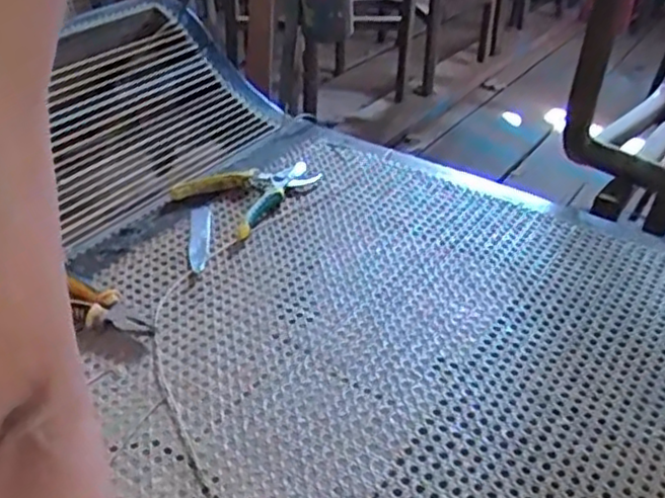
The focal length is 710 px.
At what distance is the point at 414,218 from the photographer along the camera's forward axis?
914mm

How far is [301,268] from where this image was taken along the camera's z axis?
0.814m

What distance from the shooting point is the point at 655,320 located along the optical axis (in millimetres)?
754

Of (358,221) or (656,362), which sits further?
(358,221)

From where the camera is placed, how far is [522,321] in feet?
2.447

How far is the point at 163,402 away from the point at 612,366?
431 millimetres

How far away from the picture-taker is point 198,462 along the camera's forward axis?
573mm

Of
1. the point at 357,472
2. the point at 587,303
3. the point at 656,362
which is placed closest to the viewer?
the point at 357,472

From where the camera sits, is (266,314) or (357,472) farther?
(266,314)

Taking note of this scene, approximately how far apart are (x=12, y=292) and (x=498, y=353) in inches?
20.40

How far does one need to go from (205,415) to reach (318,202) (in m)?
0.392

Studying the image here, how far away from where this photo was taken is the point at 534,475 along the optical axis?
0.579 meters

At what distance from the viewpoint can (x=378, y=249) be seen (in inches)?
33.45

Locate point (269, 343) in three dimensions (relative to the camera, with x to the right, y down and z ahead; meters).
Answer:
(-0.063, 0.093, 0.697)

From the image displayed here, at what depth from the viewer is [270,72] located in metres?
2.571

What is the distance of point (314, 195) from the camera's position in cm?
94.8

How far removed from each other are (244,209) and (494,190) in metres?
0.356

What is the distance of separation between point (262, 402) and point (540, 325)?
31.0 cm

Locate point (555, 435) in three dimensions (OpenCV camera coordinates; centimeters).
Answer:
(19.3, 16.2, 61.5)

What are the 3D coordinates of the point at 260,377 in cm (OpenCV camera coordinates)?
(-6.7, 11.9, 65.7)

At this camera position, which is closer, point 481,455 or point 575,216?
point 481,455

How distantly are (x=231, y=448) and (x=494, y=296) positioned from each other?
1.125 feet

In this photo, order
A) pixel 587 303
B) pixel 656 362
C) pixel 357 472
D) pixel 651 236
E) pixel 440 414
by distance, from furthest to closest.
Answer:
pixel 651 236 > pixel 587 303 > pixel 656 362 > pixel 440 414 > pixel 357 472
